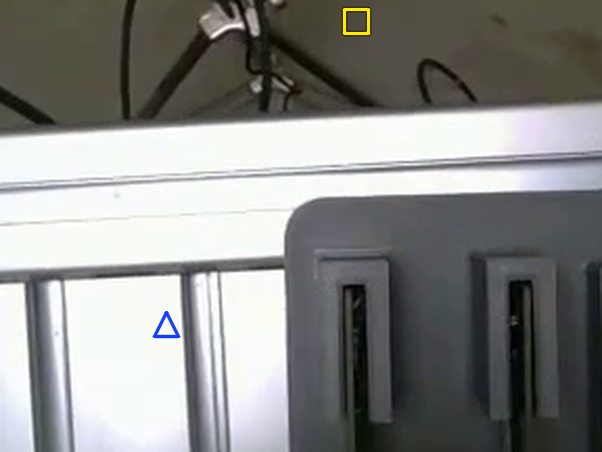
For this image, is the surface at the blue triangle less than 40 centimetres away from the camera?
yep
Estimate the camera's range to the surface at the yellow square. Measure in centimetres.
105.9 centimetres
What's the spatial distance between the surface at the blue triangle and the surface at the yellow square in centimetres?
90.3 centimetres
